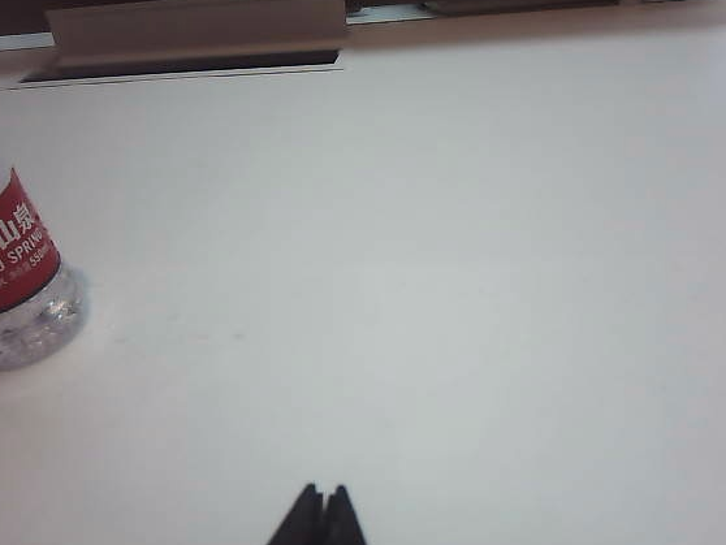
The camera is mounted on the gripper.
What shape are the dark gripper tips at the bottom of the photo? Narrow and tapered to points
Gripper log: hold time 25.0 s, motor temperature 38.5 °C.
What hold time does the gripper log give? The log gives a hold time of 25.0 s.
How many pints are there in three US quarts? There are six pints in three US quarts.
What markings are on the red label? It has white Chinese characters and English lettering printed on it.
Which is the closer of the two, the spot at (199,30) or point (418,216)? point (418,216)
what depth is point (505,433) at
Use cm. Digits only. 23.2
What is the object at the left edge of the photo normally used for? Holding drinking water
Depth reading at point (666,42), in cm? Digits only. 54.9
